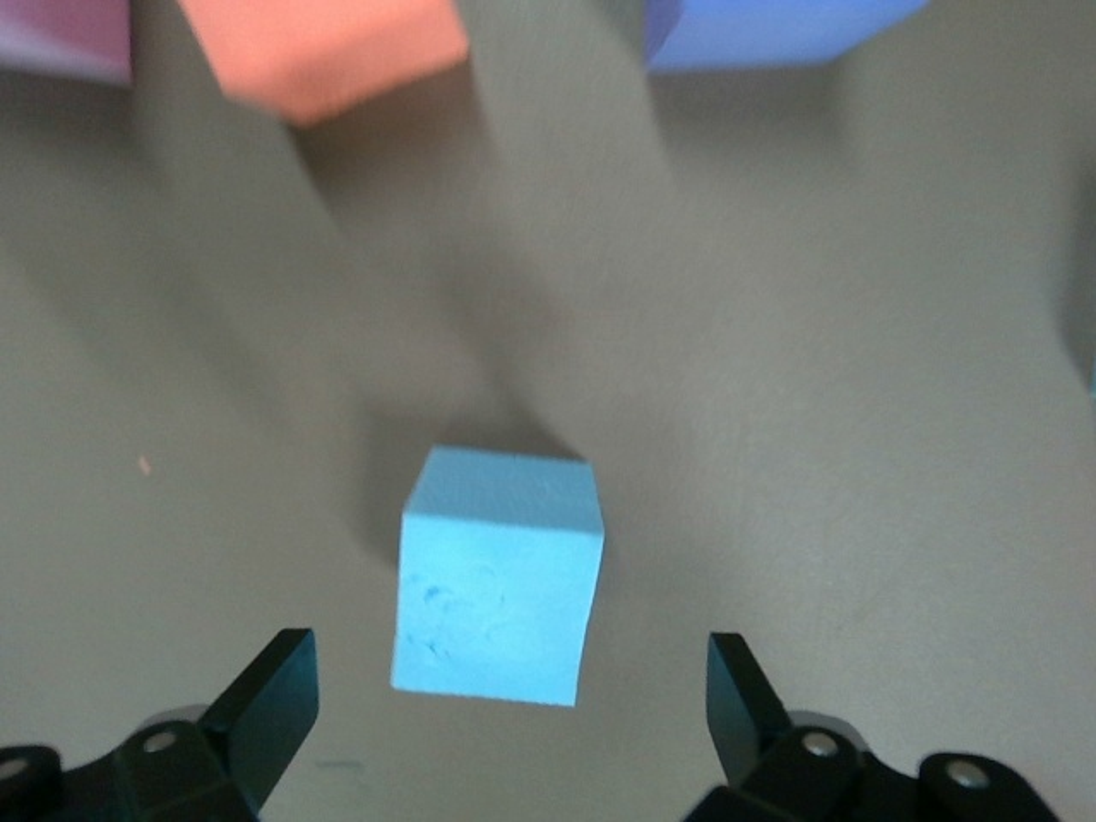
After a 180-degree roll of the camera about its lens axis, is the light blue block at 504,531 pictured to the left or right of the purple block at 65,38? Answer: left
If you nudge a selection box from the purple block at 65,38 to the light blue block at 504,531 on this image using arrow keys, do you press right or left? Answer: right
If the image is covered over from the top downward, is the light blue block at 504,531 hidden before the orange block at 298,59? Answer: no
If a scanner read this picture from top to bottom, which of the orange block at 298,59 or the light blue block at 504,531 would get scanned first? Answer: the orange block
